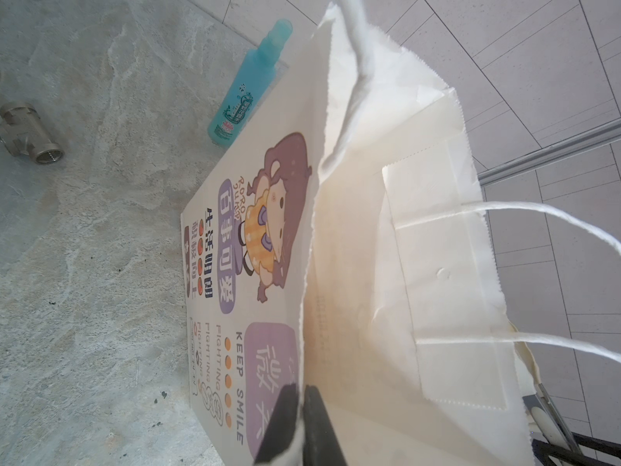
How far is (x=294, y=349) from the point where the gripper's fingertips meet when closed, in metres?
0.015

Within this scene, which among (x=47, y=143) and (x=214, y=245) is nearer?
(x=214, y=245)

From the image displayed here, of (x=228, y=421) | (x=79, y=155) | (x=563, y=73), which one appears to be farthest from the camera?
(x=563, y=73)

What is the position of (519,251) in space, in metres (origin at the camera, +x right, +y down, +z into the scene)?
(0.596, 0.052, 0.775)

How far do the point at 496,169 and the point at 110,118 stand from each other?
0.932 meters

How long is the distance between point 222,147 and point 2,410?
1.079 feet

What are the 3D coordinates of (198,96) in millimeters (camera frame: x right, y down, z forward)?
(-157, -177, 364)

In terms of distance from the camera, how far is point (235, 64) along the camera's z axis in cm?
41.6

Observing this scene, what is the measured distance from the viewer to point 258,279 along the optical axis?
0.132 metres

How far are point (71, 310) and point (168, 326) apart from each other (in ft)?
0.285

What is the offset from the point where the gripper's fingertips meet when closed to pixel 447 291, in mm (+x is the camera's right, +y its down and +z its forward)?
(100, -17, 92)

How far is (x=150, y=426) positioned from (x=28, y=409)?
0.099m

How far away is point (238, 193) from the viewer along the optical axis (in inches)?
6.43

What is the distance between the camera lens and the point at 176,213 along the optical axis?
309mm

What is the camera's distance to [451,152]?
7.07 inches

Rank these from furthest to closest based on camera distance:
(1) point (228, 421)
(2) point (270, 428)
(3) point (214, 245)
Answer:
(3) point (214, 245), (1) point (228, 421), (2) point (270, 428)

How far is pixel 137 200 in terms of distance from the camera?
28.7 centimetres

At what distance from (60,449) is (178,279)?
165mm

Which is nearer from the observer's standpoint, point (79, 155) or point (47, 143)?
point (47, 143)

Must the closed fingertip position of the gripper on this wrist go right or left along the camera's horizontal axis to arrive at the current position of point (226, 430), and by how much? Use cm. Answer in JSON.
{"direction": "left", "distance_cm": 5.0}

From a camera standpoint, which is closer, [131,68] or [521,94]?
[131,68]

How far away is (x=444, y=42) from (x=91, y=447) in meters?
0.729

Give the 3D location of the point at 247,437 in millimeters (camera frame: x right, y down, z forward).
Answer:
(-34, 102, 132)

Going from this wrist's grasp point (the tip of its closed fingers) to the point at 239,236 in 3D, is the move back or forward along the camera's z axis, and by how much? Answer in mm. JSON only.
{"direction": "forward", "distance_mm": 67}

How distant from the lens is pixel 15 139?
224 millimetres

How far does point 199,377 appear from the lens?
0.782ft

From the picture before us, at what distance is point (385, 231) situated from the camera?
21.5 cm
